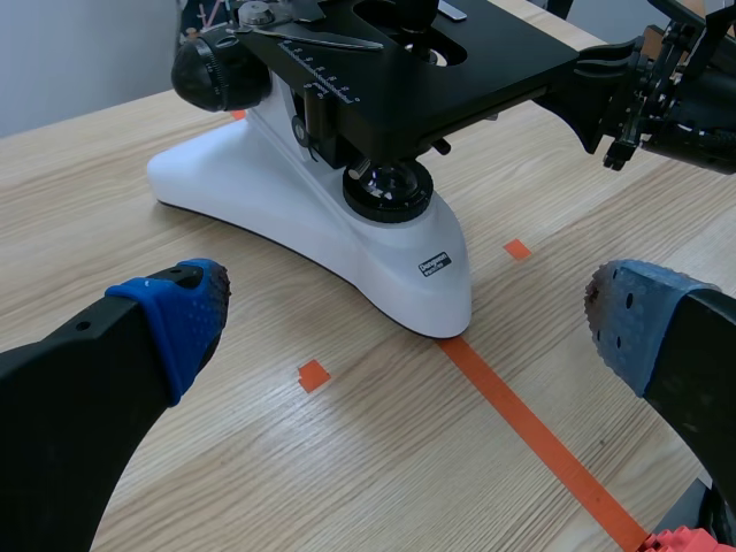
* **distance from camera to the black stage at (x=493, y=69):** 22.7 cm
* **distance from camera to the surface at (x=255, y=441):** 29.0 cm
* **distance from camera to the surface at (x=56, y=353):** 6.6 cm
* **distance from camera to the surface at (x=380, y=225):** 31.0 cm
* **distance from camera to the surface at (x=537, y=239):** 41.7 cm
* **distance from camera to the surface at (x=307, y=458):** 28.6 cm
